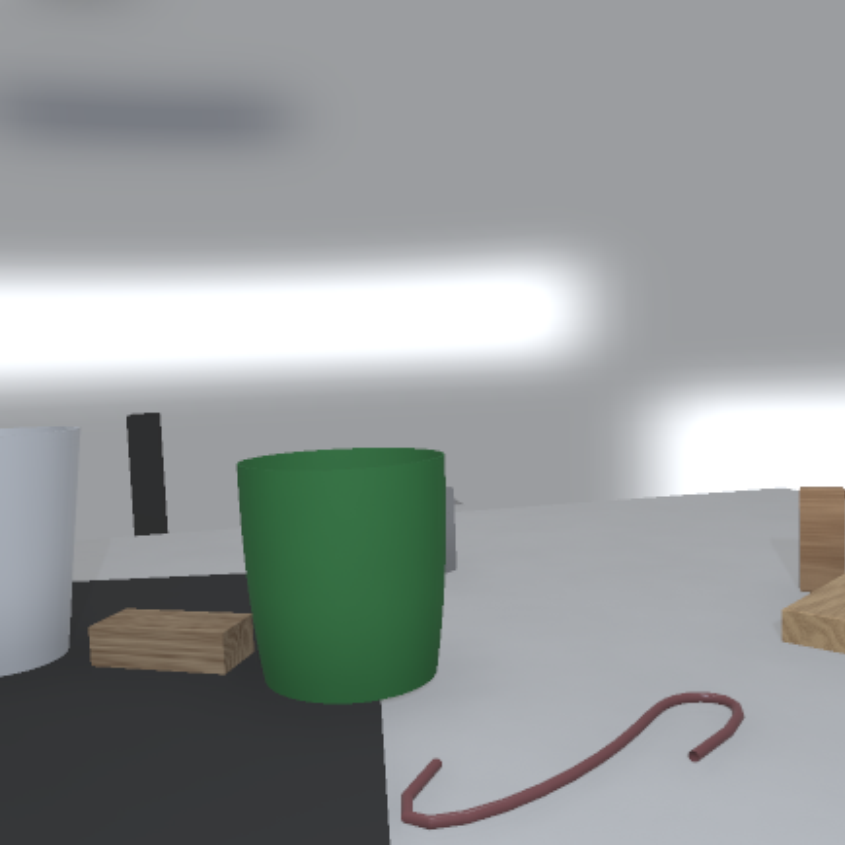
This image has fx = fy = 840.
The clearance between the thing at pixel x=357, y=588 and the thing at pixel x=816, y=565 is 21.5 centimetres.
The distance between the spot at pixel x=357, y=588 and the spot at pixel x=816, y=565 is 27.6 centimetres.
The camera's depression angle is 3°.
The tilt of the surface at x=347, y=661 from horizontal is 83°.
